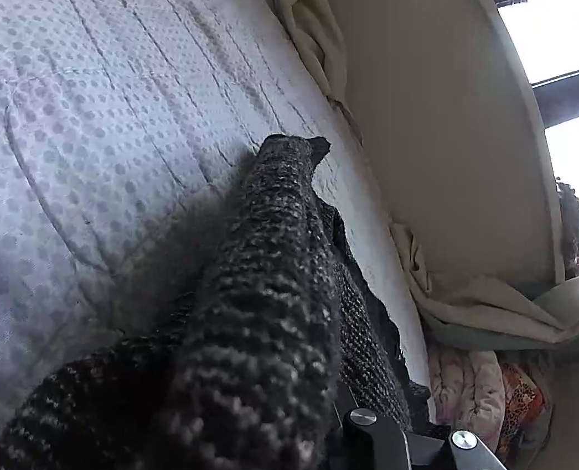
Question: Let me know the depth of the spot at x=382, y=36.
Answer: 73.0 centimetres

Question: How far is the spot at x=382, y=36 away from the spot at x=526, y=388?
Answer: 101.5 centimetres

Question: Less than 59 centimetres between the lens and the spot at x=375, y=40?
Answer: no

Question: Is the spot at x=321, y=43 further away from the camera than the spot at x=448, y=160?
Answer: no

Question: The spot at x=360, y=3 from the spot at x=339, y=53, distance?
Answer: 18.4 centimetres

Question: What's the camera's distance to the spot at x=339, y=53?
Answer: 68.5 centimetres

